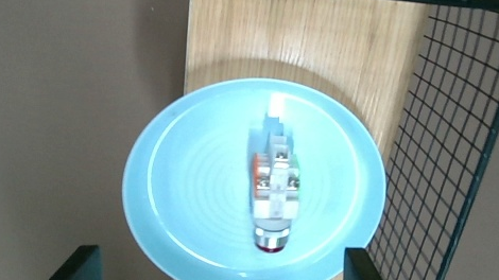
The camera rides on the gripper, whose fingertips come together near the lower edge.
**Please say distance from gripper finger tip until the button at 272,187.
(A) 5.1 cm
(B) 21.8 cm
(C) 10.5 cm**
C

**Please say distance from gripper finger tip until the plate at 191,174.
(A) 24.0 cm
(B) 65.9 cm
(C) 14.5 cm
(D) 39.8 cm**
C

